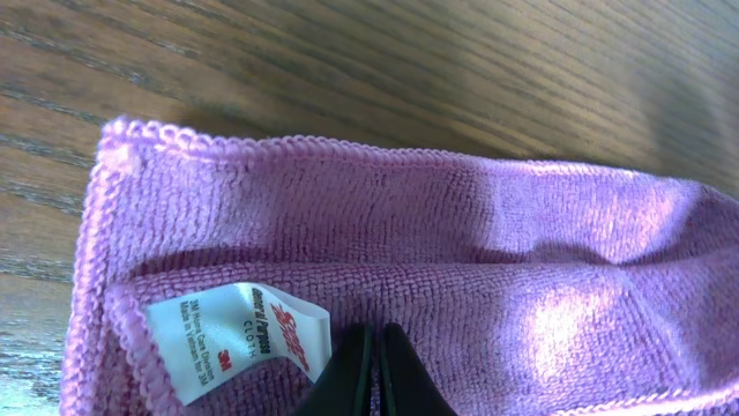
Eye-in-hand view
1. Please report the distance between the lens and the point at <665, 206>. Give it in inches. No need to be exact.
Looks like 6 inches.
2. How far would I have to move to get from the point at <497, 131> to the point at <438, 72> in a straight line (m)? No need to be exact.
~0.03 metres
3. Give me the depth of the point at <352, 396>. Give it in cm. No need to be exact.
Estimated at 6 centimetres.
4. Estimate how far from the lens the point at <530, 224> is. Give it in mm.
It's about 124 millimetres away.
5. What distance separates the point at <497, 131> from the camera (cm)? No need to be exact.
Approximately 13 centimetres.
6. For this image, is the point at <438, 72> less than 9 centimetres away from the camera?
No
